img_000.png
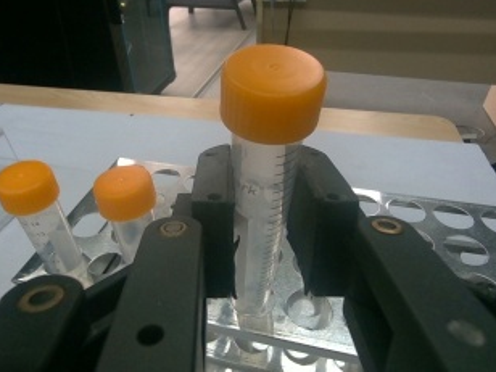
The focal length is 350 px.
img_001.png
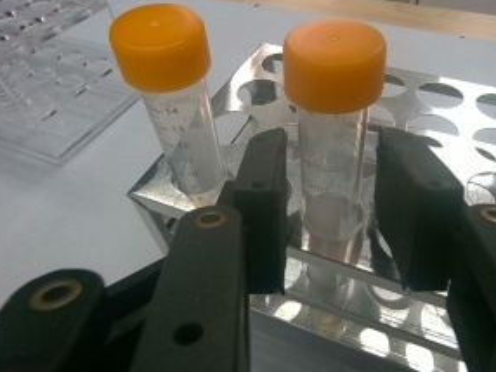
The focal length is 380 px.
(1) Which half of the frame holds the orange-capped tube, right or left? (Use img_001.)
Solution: Right.
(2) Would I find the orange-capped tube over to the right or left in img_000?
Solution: Left.
